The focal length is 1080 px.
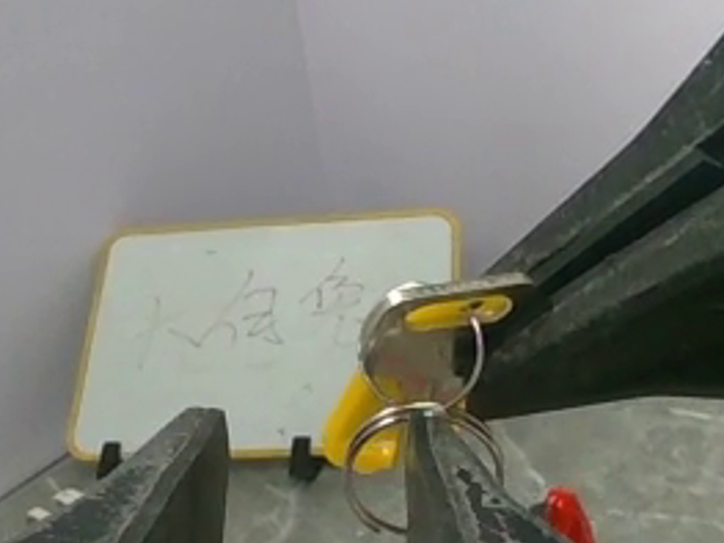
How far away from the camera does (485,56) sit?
896 millimetres

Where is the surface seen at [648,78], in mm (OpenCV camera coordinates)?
(215, -144, 815)

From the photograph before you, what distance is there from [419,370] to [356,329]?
2.205 ft

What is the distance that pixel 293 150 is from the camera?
1034 mm

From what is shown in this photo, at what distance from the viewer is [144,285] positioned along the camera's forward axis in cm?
87.8

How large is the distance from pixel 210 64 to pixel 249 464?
349mm

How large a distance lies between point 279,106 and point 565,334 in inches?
34.97

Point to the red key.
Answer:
(573, 516)

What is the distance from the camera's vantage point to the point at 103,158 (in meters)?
0.872

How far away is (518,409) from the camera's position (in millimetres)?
156

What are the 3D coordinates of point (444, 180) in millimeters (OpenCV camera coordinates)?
(74, -81, 974)

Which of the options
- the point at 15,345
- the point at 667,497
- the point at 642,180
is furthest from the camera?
the point at 15,345

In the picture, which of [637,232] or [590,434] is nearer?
[637,232]

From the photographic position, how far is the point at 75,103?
2.760 feet

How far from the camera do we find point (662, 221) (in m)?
0.140

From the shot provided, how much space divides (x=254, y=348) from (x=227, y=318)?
0.037 meters

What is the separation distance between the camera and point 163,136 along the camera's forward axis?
0.915m

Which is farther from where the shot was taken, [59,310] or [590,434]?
[59,310]
